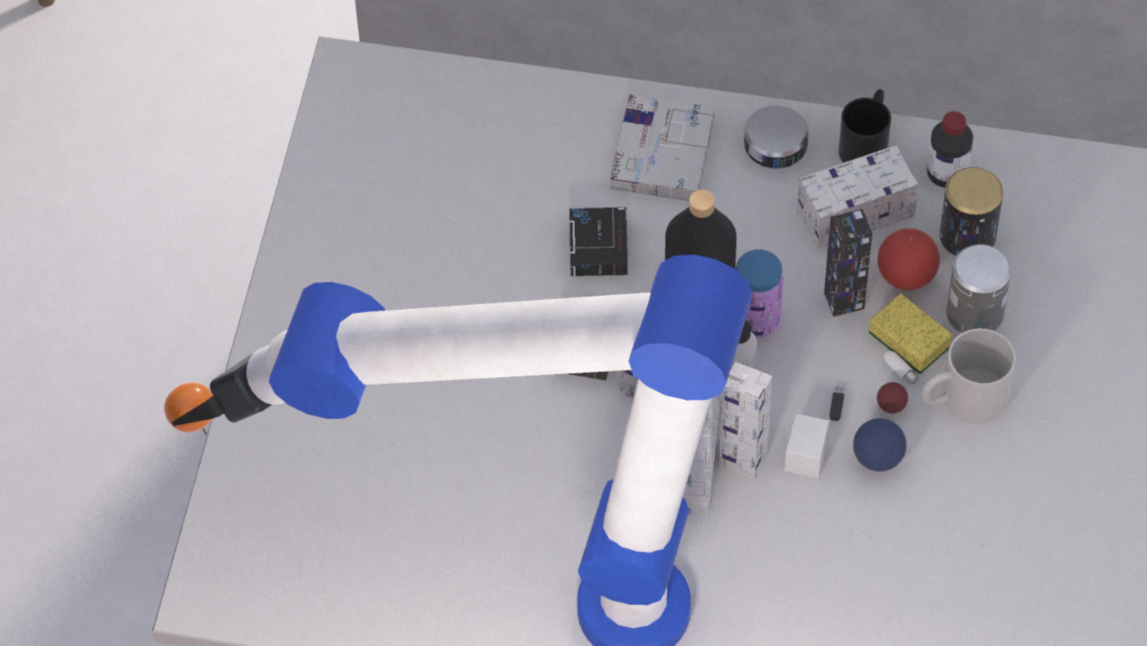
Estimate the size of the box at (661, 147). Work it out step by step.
Real size ≈ 11.8 cm
Opposite edges: (619, 141), (706, 154)
Apparent size = √((706 - 619)² + (154 - 141)²) = 88 px
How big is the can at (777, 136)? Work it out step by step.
Real size ≈ 8.4 cm
Opposite edges: (744, 136), (808, 136)
Apparent size = 808 - 744 = 64 px
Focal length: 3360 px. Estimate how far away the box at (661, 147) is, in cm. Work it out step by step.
Depth = focal length × real size / apparent size = 3360 × 11.8 / 88 = 450.5 cm
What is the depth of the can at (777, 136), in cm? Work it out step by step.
Depth = focal length × real size / apparent size = 3360 × 8.4 / 64 = 441.0 cm
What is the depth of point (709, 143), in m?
4.49
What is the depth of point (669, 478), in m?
3.75
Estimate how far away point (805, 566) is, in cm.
414.1
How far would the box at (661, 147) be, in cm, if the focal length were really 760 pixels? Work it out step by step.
Depth = focal length × real size / apparent size = 760 × 11.8 / 88 = 101.9 cm
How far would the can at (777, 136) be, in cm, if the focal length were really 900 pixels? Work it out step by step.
Depth = focal length × real size / apparent size = 900 × 8.4 / 64 = 118.1 cm
